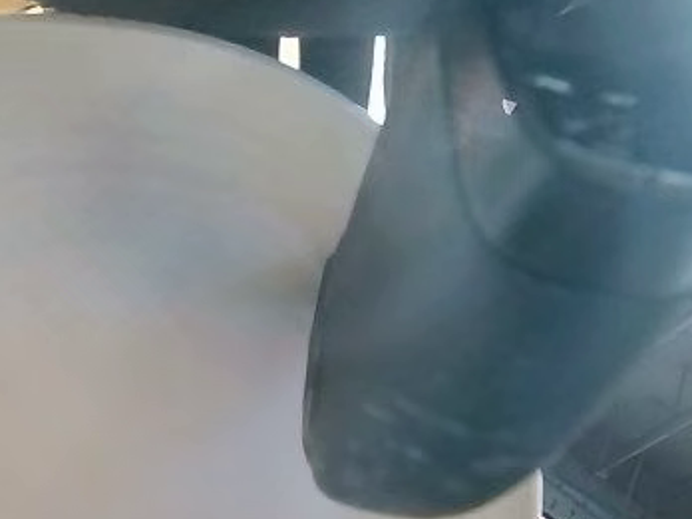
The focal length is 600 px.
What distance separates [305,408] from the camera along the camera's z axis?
0.278 feet

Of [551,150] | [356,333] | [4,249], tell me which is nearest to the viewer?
[551,150]

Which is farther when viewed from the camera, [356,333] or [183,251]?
[183,251]

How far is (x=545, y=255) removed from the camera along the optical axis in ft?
0.15

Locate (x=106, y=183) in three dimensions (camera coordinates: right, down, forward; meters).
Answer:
(-0.039, -0.012, 0.095)

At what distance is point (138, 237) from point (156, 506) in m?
0.05

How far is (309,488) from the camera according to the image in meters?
0.11

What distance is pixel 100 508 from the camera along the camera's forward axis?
10.9cm

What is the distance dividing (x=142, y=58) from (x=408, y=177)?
47 millimetres

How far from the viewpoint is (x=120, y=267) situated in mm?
104

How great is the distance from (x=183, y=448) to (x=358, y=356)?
6.3 cm

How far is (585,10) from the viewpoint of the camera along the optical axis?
0.05 meters

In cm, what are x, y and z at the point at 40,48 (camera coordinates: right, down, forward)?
(-4.1, -2.8, 7.7)

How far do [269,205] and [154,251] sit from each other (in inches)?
0.88

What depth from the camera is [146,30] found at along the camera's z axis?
78 millimetres

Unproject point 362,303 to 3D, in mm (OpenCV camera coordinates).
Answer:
(2, 5, 65)

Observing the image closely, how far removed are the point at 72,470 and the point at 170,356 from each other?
0.083 ft

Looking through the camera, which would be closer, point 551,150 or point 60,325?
point 551,150

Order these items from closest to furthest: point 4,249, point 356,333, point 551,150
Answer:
1. point 551,150
2. point 356,333
3. point 4,249

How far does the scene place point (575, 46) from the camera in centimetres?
4.7

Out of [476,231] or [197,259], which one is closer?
[476,231]

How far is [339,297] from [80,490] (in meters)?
0.07

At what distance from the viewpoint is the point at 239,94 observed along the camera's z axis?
86mm
